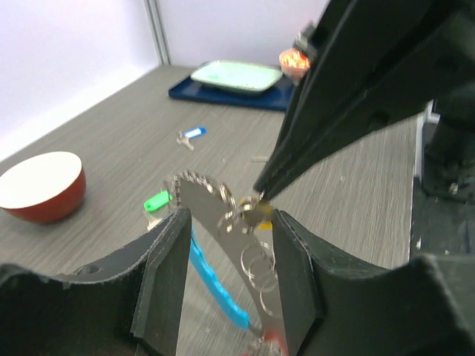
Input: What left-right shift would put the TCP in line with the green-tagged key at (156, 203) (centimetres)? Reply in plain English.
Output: It comes to 11.4 centimeters to the left.
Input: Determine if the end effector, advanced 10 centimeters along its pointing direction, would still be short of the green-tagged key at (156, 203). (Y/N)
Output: Y
